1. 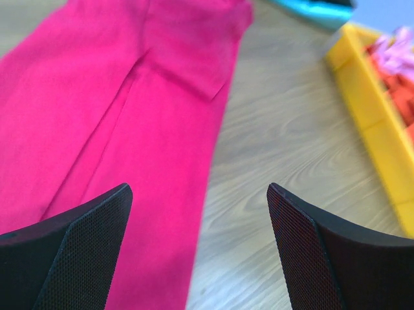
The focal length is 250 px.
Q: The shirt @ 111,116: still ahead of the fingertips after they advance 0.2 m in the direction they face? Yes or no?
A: No
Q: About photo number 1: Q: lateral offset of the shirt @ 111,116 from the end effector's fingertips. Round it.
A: Left 0.09 m
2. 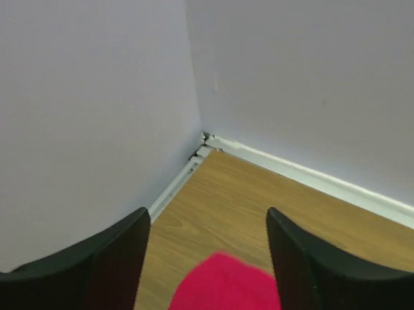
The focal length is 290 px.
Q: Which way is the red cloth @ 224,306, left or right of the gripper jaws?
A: Right
